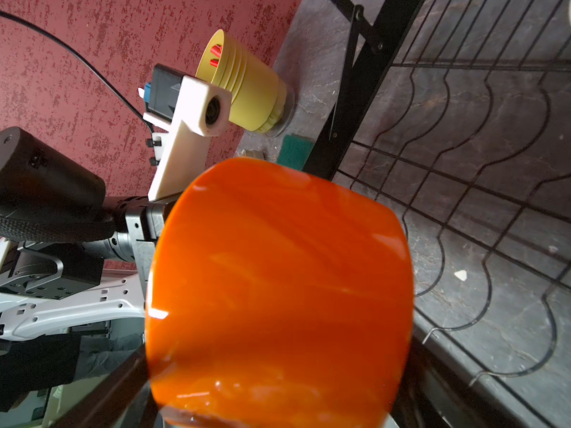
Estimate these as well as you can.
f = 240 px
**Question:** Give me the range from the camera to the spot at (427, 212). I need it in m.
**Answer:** 0.224 m.

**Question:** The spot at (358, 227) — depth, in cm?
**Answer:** 7.6 cm.

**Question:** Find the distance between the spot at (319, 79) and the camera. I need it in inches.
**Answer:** 16.1 in.

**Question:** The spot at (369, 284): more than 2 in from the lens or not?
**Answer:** Yes.

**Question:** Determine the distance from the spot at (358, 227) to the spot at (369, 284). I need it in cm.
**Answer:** 1.6 cm.

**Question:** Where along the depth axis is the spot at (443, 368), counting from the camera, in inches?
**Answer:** 2.9 in.

